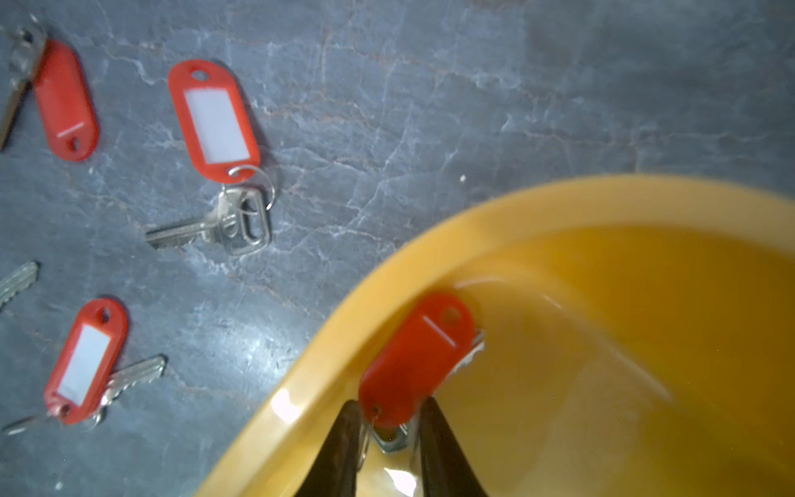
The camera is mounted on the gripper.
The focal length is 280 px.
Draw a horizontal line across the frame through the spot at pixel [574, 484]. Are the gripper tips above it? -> Yes.
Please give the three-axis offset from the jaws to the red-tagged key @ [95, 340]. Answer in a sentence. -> Head 12.1 cm to the left, 0.6 cm up and 2.2 cm forward.
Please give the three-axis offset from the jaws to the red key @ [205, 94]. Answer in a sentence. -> Head 6.9 cm to the left, 8.9 cm up and 5.3 cm forward.
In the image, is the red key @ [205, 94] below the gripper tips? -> No.
